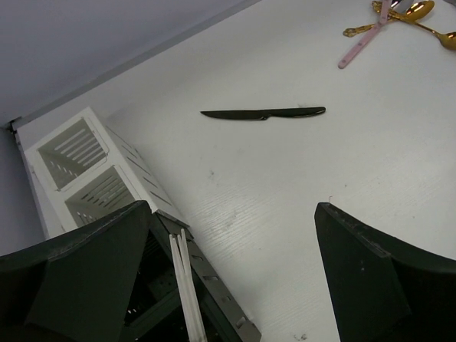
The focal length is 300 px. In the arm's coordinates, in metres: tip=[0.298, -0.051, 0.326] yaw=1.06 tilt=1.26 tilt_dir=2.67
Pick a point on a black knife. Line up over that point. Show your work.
Black knife: at (307, 111)
Going straight down, the gripper lands at: (261, 264)
Gap right in the picture ≈ 0.083 m
Gap up in the picture ≈ 0.246 m
Picture right, in the arm's axes = (cos(yaw), sin(yaw)) = (cos(1.06), sin(1.06)) = (0.489, 0.872)
Picture up, in the arm's axes = (-sin(yaw), cos(yaw)) = (-0.872, 0.489)
Move = gap right · picture right + gap up · picture up = 0.083 · (0.489, 0.872) + 0.246 · (-0.872, 0.489) = (-0.174, 0.193) m
Goal = tip + move = (0.298, -0.051) + (-0.174, 0.193) = (0.124, 0.142) m
Distance to move = √((-0.174)² + 0.193²) = 0.260 m
Lined up to begin with (within 0.02 m)? 0.260 ≥ 0.02, so no
